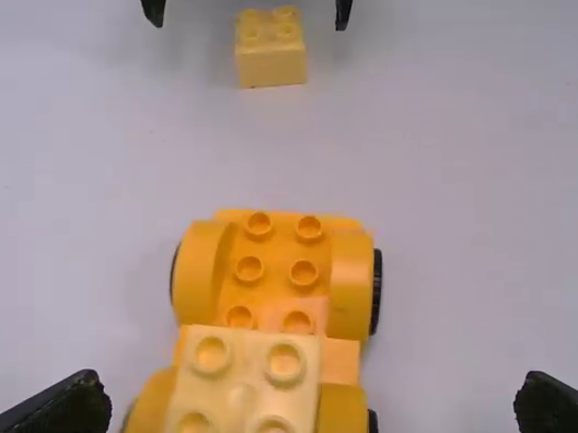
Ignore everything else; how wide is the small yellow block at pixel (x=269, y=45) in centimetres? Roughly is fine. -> Something like 3 cm.
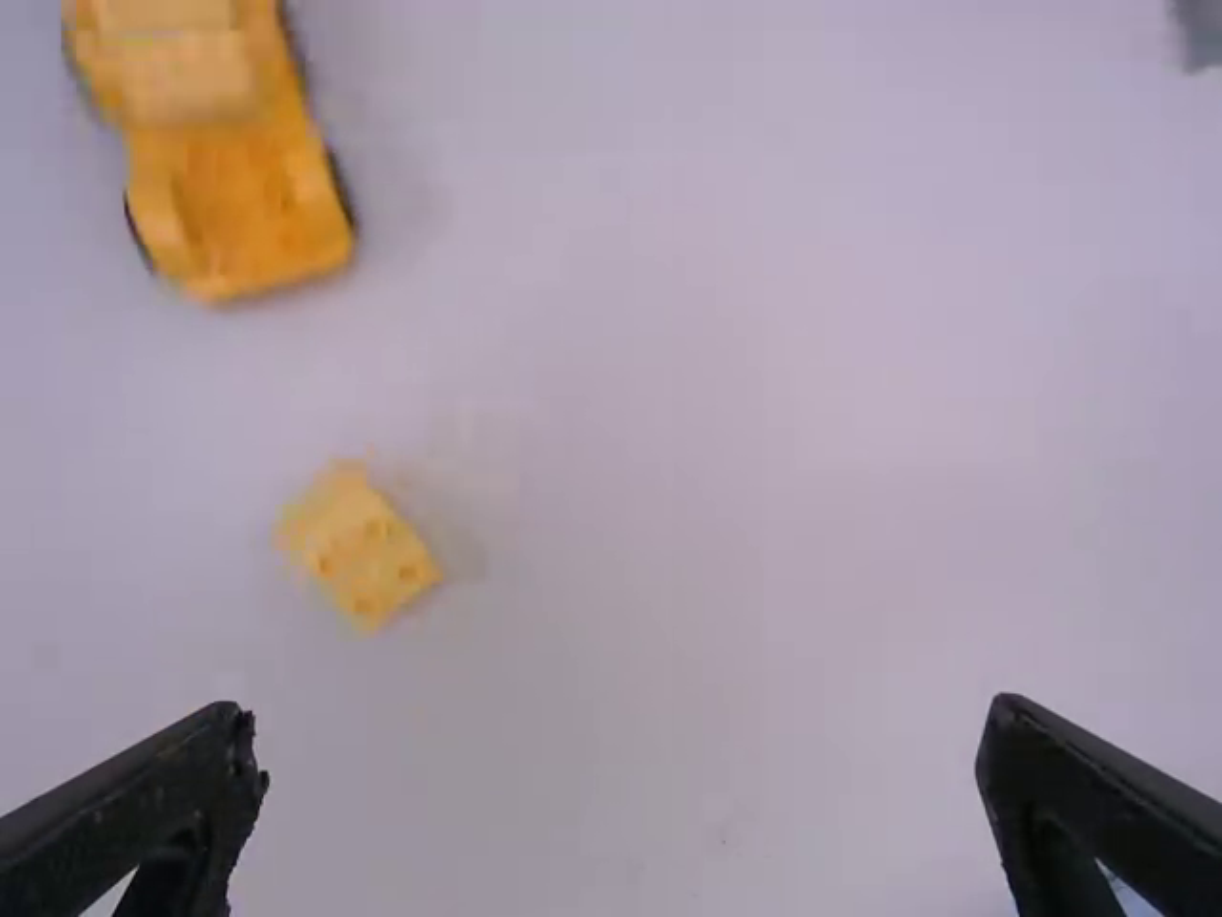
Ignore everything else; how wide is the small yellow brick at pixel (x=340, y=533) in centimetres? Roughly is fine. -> Something like 3 cm.
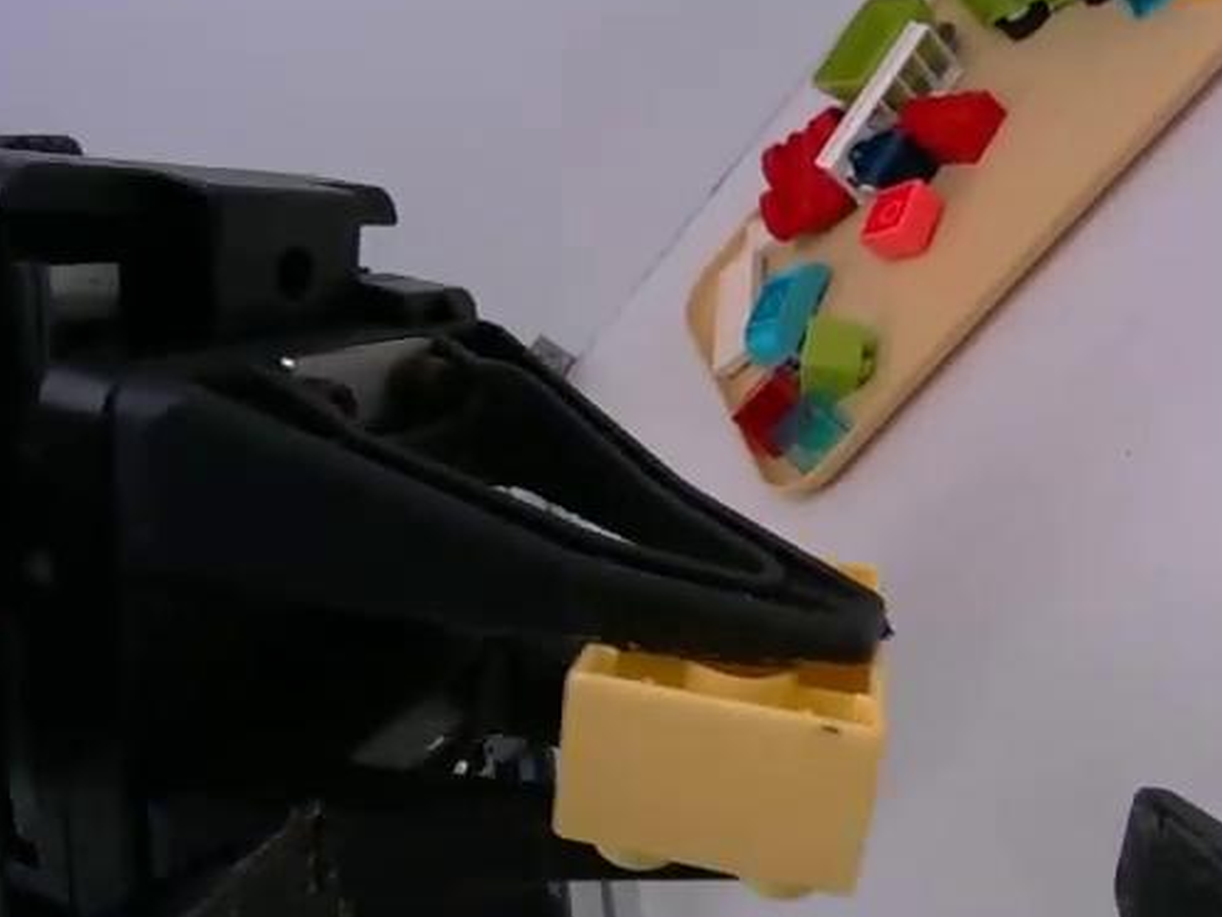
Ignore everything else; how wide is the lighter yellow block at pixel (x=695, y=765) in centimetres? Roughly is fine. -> Something like 2 cm.
